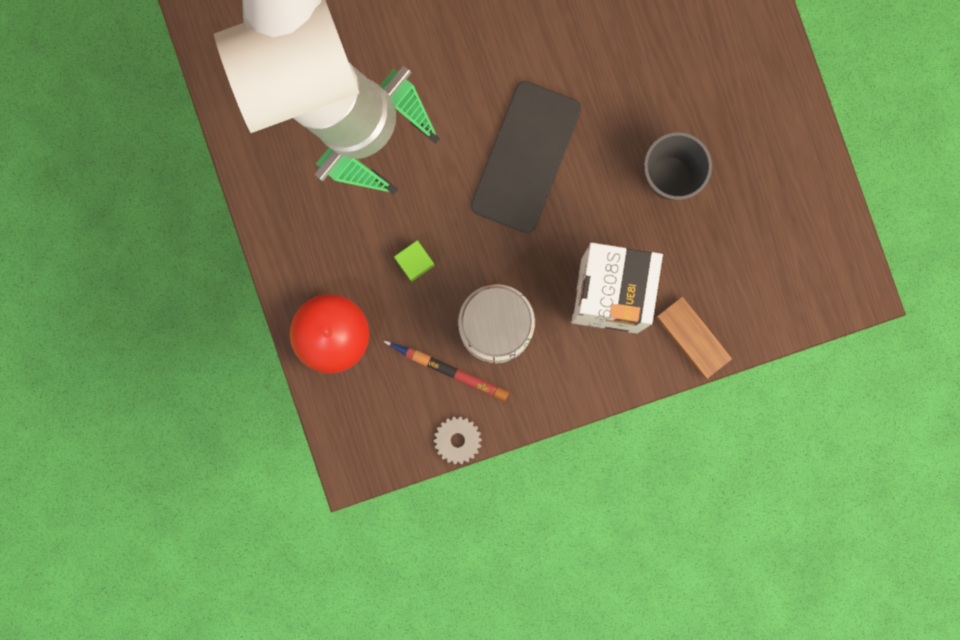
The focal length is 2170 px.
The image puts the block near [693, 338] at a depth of 2.30 m.
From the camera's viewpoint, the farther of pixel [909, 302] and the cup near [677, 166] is pixel [909, 302].
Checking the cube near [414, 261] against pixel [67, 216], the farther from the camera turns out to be pixel [67, 216].
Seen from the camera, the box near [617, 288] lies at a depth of 2.13 m.
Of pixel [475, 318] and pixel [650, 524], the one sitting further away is pixel [650, 524].
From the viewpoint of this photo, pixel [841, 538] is 2.95 m away.
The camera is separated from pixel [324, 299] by 2.27 m.
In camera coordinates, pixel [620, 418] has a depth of 2.96 m.
